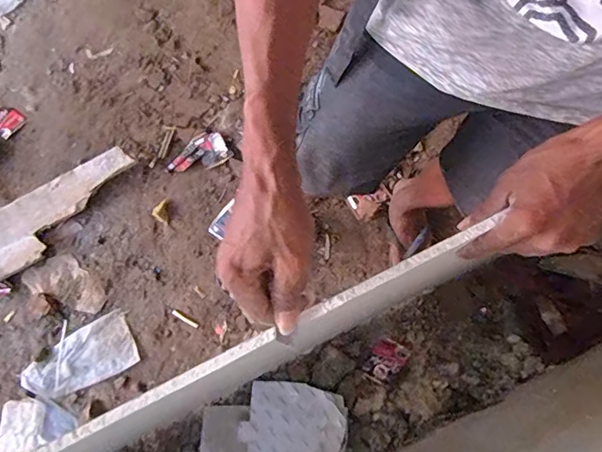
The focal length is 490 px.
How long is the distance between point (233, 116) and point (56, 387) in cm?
79.2

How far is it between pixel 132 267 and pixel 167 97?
47.7cm

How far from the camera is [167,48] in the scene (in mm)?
1384

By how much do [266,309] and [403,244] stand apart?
0.841m

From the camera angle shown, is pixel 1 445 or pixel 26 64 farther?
pixel 26 64

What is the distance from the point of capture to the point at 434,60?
1.587 ft

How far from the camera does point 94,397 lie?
1134mm

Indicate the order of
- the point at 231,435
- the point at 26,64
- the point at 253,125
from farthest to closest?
the point at 26,64 > the point at 231,435 > the point at 253,125

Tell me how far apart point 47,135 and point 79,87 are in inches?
6.28

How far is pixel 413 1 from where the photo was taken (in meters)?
0.449

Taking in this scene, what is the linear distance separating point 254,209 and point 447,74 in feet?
0.870

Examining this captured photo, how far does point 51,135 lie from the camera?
1313 mm

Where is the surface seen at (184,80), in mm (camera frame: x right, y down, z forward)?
(-326, -405, 1371)

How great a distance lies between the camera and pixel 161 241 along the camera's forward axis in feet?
4.112

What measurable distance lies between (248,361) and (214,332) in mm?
113

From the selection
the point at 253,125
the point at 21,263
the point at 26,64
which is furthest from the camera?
the point at 26,64

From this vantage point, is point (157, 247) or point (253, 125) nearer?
point (253, 125)

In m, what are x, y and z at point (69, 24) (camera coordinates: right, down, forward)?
(-0.652, -0.568, 1.389)

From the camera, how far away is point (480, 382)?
110.5 centimetres

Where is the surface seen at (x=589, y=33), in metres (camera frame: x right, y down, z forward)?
(0.207, -0.138, 0.353)

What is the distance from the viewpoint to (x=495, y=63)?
0.439 meters

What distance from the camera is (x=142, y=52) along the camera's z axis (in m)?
1.383

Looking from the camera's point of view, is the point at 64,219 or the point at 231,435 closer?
the point at 231,435
